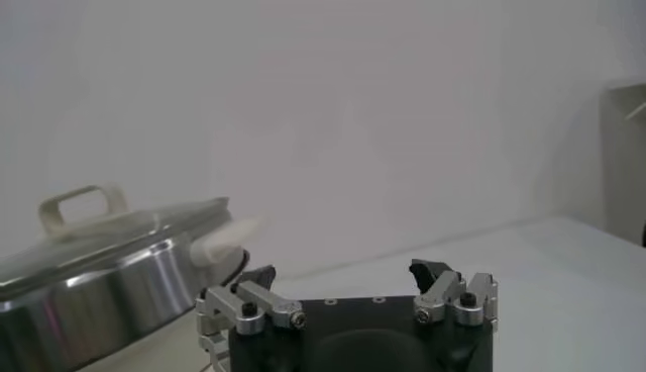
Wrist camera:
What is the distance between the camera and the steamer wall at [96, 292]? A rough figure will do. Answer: 10 inches.
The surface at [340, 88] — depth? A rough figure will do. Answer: 24 inches.
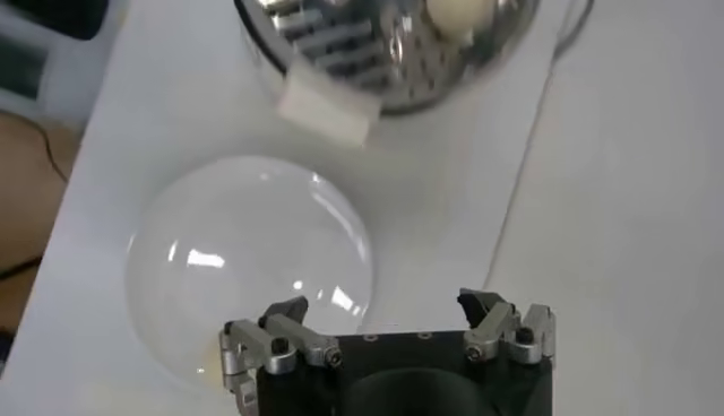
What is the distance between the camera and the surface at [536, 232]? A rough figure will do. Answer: 25 inches.
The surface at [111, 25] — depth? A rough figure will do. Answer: 34 inches.
